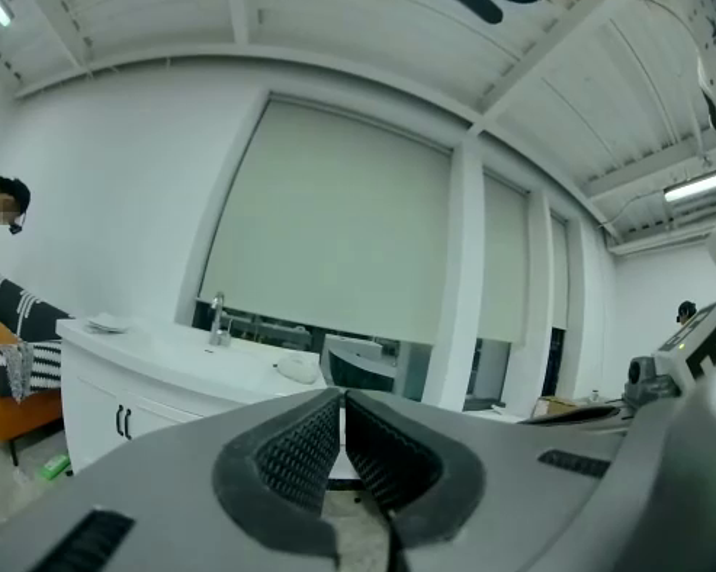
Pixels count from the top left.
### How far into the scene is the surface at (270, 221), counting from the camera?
1.22 m

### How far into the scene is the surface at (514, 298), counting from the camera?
1.72 m

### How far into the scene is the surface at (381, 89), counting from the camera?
1.34 m

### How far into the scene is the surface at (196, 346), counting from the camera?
0.81 m

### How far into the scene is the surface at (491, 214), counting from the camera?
1.73 m

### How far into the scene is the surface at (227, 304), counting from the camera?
1.12 m

